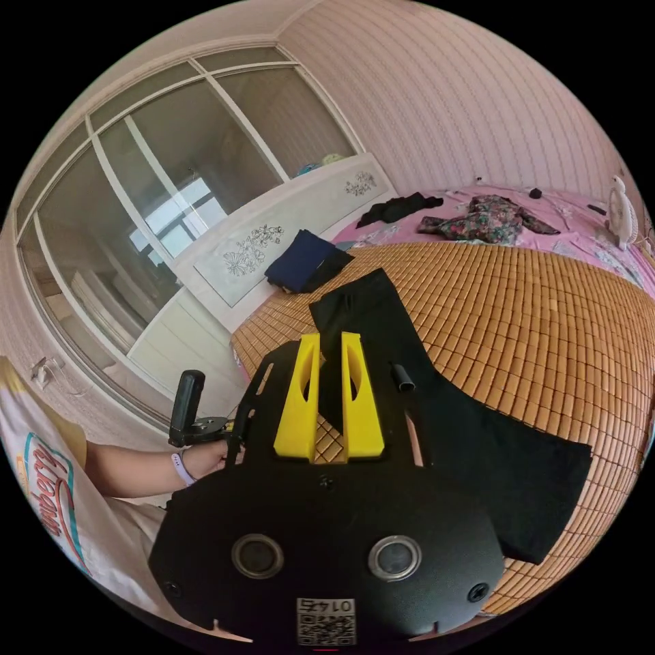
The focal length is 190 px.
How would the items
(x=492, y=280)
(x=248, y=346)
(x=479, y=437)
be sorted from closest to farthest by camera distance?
(x=479, y=437) → (x=492, y=280) → (x=248, y=346)

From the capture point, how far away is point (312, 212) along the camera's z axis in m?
1.144

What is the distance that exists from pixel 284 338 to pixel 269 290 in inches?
20.95

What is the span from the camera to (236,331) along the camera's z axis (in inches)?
39.38

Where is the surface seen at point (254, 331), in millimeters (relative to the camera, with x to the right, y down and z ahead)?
(-350, -8, 866)

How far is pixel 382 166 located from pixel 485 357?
1968 millimetres

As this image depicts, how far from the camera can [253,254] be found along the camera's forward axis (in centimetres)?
100.6

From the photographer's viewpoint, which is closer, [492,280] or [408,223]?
[492,280]

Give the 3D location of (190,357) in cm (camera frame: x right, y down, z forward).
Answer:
(-91.9, 15.6, 107.3)

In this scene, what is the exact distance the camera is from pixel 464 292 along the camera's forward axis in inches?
16.20

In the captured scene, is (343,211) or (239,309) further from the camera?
(343,211)

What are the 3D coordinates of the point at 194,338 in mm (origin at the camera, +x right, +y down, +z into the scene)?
(-861, 33, 1060)

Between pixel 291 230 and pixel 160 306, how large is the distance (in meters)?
0.950

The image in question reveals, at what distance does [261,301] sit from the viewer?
1086 millimetres

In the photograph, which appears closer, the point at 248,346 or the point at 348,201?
the point at 248,346

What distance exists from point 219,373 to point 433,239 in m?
1.499

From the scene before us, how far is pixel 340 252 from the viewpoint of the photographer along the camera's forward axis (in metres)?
0.911

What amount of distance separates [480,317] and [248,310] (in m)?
1.080

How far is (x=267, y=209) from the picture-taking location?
0.990m

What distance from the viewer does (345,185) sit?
1.228 m

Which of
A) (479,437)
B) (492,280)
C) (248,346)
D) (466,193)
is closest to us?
(479,437)

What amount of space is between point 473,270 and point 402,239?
0.443 meters

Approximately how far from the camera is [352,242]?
1065 mm
